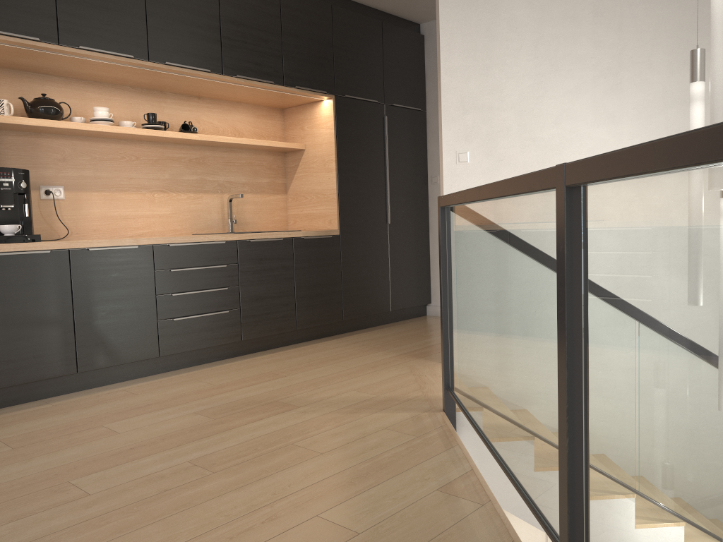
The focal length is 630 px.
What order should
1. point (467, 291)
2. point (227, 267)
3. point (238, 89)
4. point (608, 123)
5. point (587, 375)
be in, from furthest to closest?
point (238, 89)
point (227, 267)
point (608, 123)
point (467, 291)
point (587, 375)

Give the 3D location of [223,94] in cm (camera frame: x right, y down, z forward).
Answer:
(-102, -130, 461)

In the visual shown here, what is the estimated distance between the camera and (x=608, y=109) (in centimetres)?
382

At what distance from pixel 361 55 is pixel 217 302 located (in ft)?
7.86

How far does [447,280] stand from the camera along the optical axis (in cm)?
287

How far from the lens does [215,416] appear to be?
297 cm

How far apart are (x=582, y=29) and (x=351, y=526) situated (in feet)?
10.6

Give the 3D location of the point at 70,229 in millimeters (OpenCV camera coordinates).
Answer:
(-1862, -269, 4002)

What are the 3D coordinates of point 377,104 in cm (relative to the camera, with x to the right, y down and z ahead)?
(13, -140, 527)

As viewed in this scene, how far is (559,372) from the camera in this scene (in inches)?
54.6

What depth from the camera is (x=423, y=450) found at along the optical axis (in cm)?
244

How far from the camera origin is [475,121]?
3.79 m

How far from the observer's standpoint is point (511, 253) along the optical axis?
5.92ft

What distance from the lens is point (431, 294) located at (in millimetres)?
5912

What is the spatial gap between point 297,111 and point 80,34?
2007 millimetres

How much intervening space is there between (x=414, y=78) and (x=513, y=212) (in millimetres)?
4175

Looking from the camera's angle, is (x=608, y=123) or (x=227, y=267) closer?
(x=608, y=123)

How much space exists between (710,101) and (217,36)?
294 cm

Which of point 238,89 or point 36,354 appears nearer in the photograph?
point 36,354

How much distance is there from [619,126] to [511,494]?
7.52 feet

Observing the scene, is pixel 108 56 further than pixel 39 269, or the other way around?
pixel 108 56

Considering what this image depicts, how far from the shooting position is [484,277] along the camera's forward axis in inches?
84.2

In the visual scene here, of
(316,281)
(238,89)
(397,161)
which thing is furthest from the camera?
(397,161)
